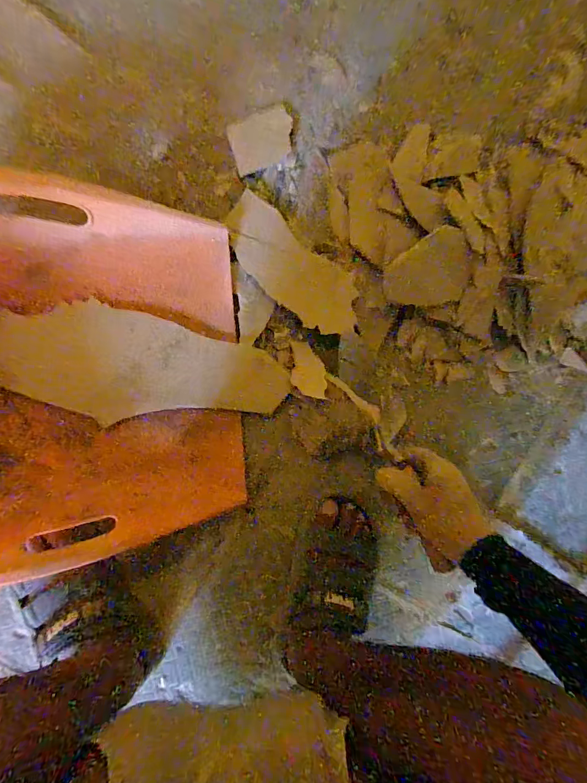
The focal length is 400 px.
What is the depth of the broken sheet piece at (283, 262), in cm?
51.6
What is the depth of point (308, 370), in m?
0.52
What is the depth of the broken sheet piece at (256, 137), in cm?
51.3
